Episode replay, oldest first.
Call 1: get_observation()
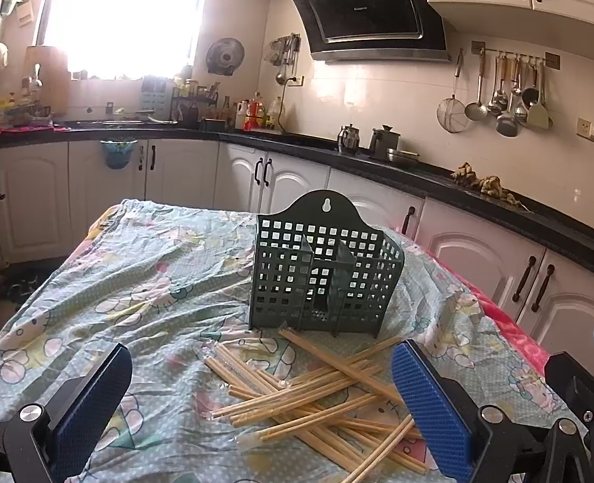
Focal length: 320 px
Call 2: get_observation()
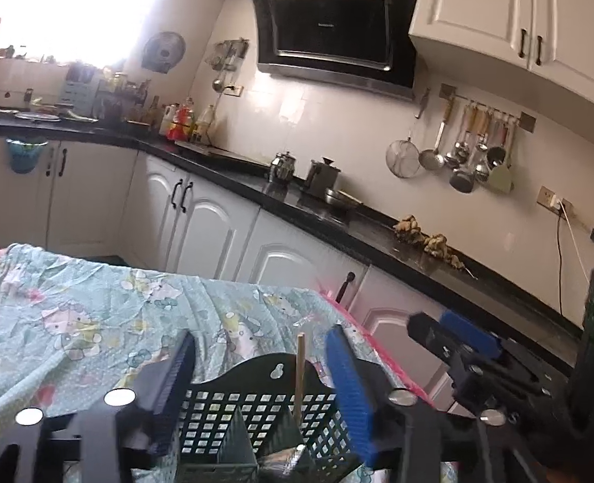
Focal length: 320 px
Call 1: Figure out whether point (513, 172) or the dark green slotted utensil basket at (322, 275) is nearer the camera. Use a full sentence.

The nearer one is the dark green slotted utensil basket at (322, 275).

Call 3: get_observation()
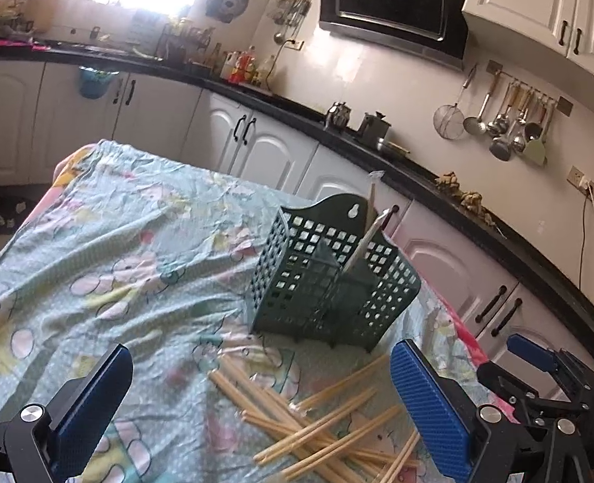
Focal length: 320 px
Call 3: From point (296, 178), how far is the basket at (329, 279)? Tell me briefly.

Looks like 884 millimeters.

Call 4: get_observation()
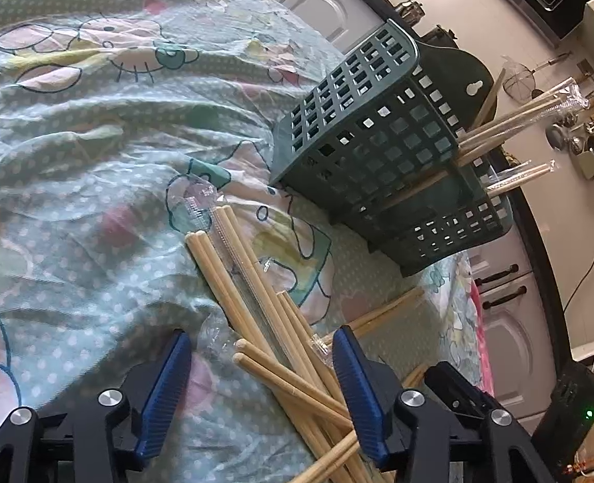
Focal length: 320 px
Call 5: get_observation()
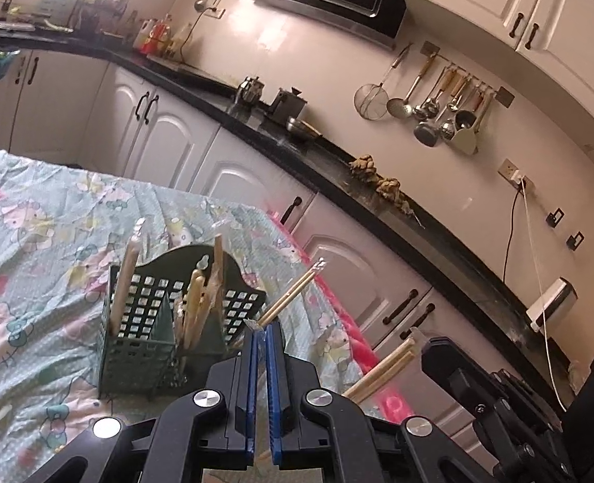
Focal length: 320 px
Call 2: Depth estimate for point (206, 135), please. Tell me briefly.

I'd say 1804 millimeters.

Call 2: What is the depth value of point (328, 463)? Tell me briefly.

226 millimeters from the camera.

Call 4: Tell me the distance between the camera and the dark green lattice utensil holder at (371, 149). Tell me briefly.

180 millimeters.

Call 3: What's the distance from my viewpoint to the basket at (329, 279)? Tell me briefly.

That's 322 millimeters.

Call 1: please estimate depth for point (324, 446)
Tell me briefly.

Close to 225 millimeters.

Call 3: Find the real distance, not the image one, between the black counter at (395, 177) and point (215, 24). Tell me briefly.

About 1734 millimeters, straight-line.

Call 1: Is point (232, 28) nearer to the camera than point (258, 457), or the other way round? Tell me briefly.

Should be point (258, 457).

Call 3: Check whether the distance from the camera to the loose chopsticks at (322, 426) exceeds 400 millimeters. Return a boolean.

false

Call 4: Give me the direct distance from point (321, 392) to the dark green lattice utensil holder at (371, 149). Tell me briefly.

My estimate is 135 millimeters.

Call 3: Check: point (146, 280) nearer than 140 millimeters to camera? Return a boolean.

false

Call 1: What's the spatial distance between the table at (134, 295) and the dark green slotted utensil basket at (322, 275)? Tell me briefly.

Approximately 248 millimeters.

